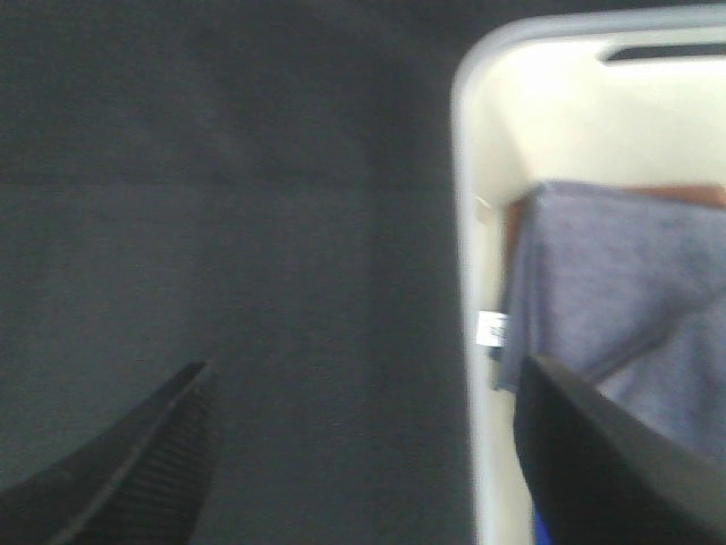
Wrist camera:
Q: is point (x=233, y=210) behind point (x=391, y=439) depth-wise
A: yes
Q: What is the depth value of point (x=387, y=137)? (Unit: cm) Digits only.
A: 53.4
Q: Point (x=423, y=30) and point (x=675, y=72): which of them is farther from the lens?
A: point (x=423, y=30)
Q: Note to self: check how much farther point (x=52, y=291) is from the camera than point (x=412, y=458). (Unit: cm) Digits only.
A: 8.5
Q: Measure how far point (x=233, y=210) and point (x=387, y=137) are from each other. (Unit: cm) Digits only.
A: 16.0
